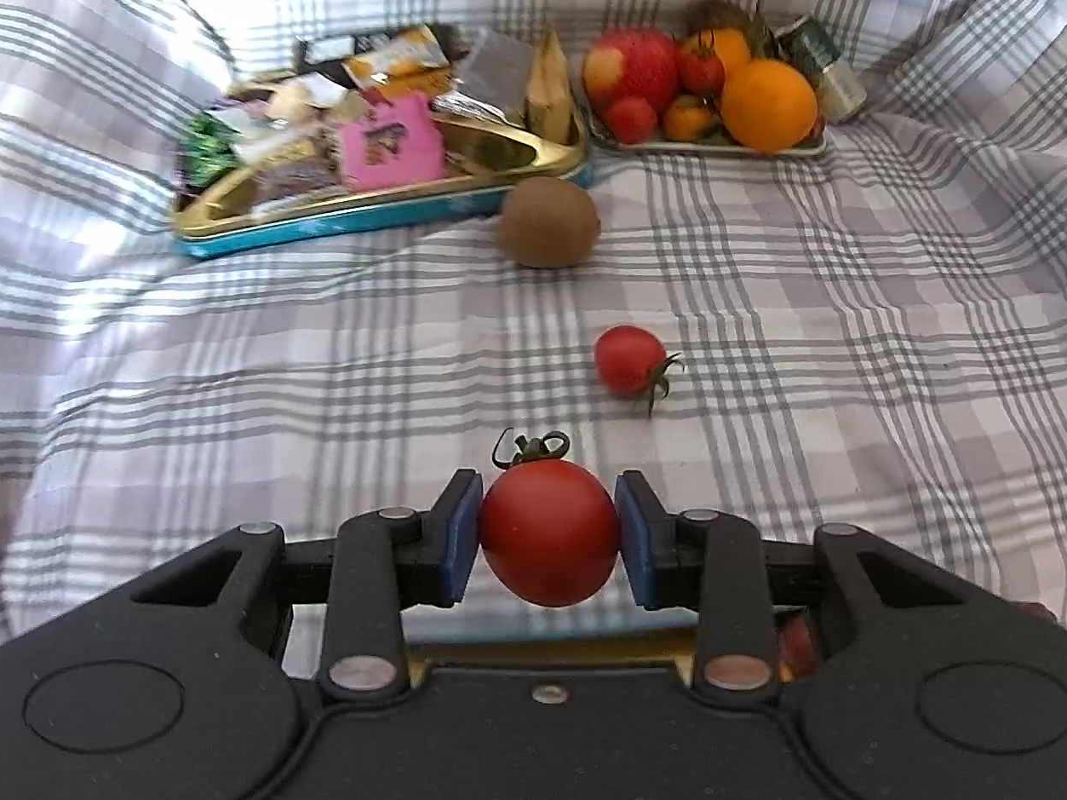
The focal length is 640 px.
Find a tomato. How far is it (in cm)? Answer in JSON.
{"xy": [548, 521], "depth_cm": 12.8}
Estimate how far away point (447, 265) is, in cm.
37.7
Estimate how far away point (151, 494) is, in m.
0.279
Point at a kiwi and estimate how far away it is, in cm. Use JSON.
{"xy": [548, 221], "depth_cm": 35.2}
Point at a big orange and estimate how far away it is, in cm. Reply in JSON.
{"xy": [766, 99], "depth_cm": 39.7}
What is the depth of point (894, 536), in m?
0.265
